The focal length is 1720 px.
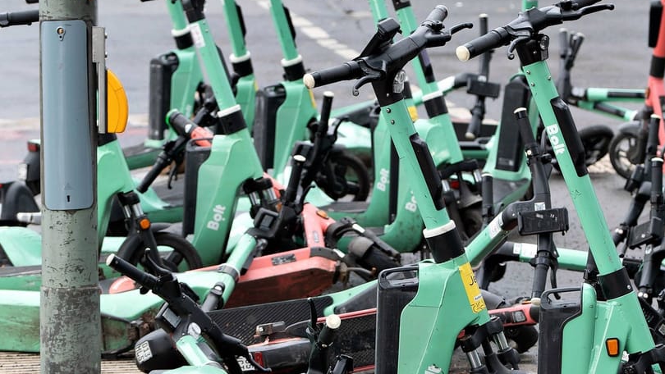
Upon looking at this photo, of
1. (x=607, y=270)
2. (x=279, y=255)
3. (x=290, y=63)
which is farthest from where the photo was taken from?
(x=290, y=63)

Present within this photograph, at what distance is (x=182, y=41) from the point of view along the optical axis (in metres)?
9.50

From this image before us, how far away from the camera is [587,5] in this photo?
5489 millimetres

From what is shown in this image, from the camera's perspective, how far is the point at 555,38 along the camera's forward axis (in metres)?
13.8

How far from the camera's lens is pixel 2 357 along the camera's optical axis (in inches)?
285

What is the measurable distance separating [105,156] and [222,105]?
23.8 inches

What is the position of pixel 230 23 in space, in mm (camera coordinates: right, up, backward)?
(-531, 855, -9030)

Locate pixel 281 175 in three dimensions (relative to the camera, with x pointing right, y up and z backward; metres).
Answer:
(-0.26, 0.06, -8.72)

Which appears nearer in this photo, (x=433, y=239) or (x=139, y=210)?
(x=433, y=239)

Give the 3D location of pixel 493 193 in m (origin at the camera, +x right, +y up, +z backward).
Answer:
(0.81, -0.03, -8.54)

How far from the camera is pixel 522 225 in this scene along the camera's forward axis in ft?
17.8

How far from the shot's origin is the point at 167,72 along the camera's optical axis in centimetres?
981

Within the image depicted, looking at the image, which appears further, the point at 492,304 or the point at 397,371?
the point at 492,304

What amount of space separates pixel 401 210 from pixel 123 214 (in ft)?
4.28

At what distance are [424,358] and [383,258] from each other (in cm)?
236

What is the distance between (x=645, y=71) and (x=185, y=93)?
17.6ft

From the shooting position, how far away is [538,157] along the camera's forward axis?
5925 mm

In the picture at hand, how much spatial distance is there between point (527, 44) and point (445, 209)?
1.98 feet

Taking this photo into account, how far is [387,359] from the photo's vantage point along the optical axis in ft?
17.7

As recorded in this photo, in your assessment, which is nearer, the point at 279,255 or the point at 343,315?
the point at 343,315

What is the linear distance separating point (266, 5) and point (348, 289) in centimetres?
1076

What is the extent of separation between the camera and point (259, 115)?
897cm

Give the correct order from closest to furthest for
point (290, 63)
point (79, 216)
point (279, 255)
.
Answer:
point (79, 216) → point (279, 255) → point (290, 63)
